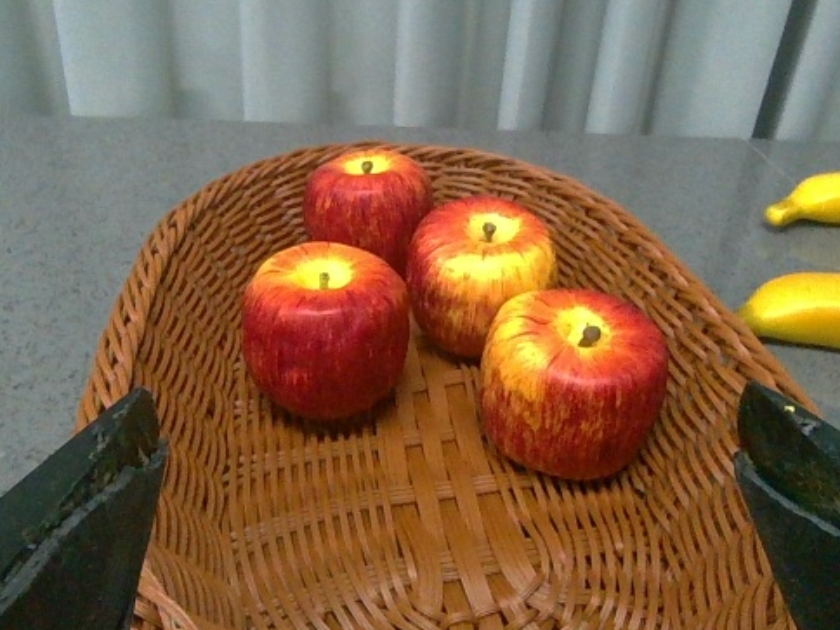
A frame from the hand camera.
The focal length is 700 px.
Prompt: Distance the end effector must still advance to draw level with the apple basket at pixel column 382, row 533? No need to be exact.
Response: Roughly 0.09m.

Prompt: Homework: given the wrist camera view, must the robot's hand move up or down to point directly at the apple basket?
Response: Down.

